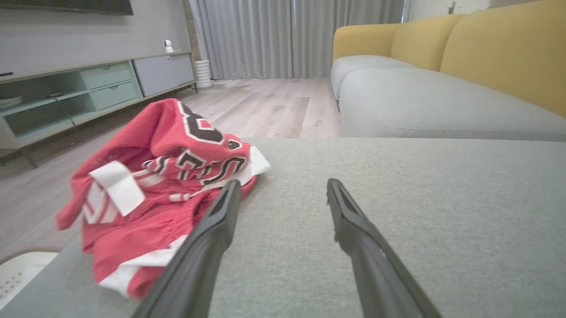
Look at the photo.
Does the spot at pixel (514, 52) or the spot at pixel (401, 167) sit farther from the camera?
The spot at pixel (514, 52).
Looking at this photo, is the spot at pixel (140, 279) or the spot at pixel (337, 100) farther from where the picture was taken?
The spot at pixel (337, 100).
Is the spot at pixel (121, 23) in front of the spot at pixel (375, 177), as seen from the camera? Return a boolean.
False
